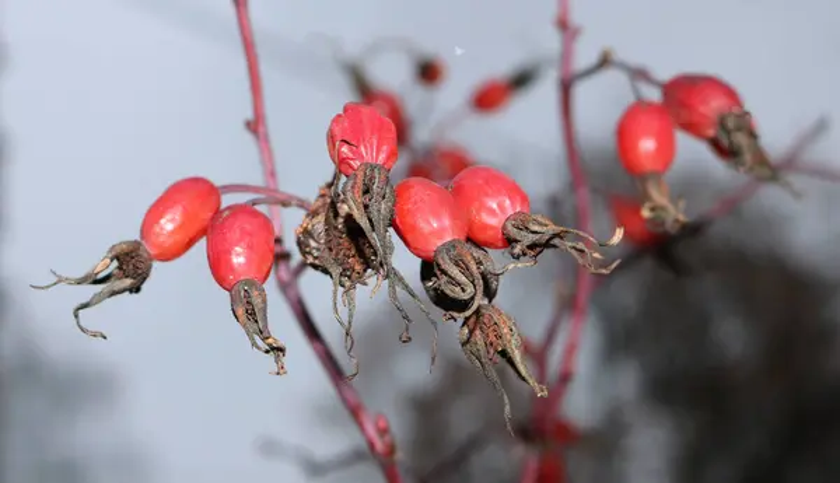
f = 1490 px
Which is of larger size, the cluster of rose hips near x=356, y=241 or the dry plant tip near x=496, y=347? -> the cluster of rose hips
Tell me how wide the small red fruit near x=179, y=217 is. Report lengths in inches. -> 0.4 in
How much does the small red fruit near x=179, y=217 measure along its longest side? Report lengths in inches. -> 0.7 in
